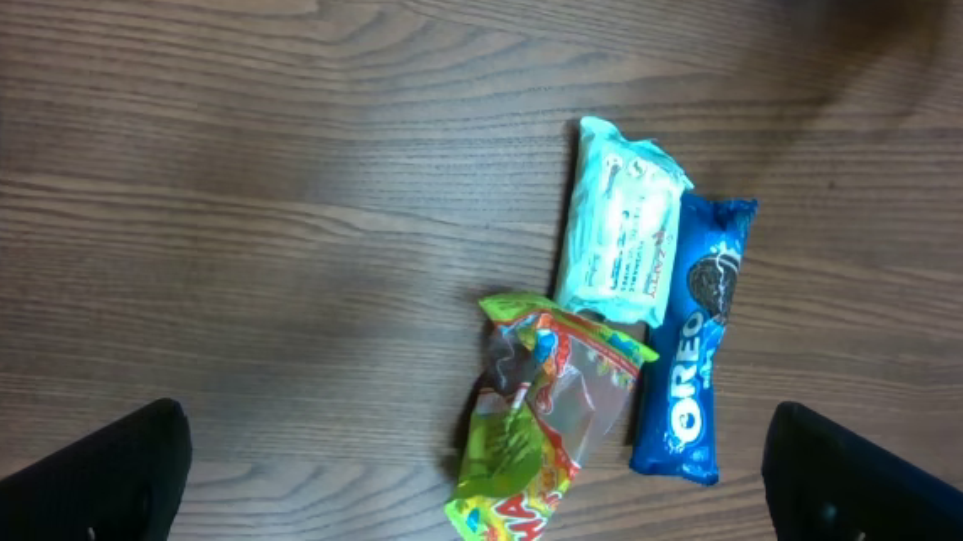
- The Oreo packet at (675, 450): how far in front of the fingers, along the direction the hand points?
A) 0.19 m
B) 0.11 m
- A
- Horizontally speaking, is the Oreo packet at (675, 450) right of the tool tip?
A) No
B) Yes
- B
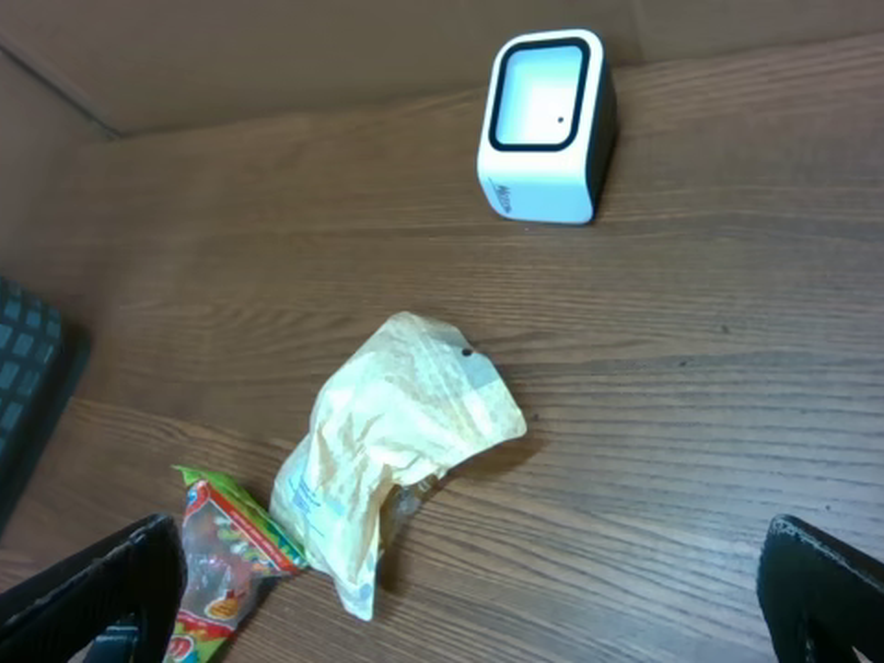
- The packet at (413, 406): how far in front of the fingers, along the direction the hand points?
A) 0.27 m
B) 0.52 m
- A
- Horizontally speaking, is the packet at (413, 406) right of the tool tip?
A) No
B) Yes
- A
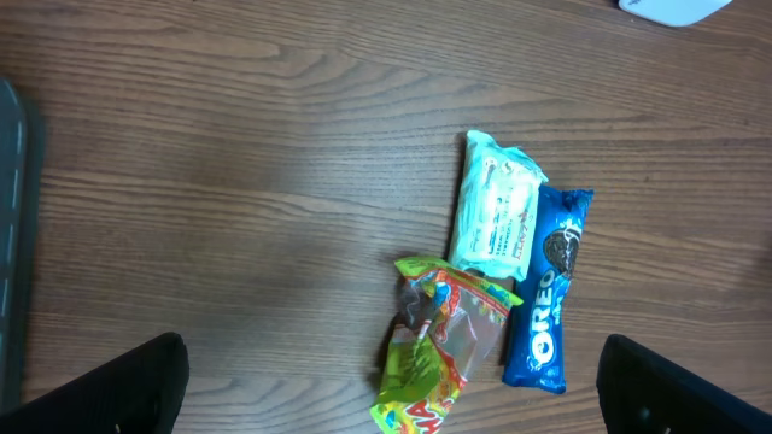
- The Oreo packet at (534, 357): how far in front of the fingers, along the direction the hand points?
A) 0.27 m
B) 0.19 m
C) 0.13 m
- B
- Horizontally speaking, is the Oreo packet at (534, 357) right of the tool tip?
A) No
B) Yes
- B
